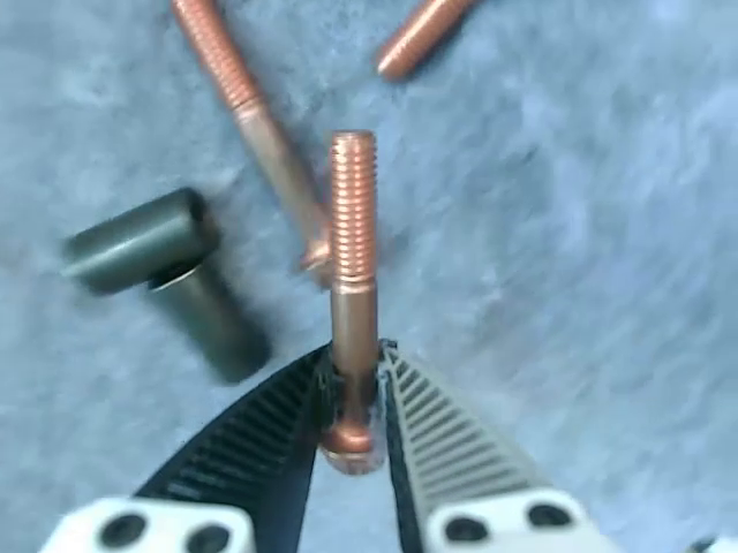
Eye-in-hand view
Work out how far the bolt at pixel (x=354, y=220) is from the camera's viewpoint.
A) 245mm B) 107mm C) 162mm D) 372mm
B
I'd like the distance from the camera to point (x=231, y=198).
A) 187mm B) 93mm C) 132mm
C
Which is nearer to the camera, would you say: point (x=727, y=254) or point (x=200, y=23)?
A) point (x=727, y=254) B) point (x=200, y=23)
B
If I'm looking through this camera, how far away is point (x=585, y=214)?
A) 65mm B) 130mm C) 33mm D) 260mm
B
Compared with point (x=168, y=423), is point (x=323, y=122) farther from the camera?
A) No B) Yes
A
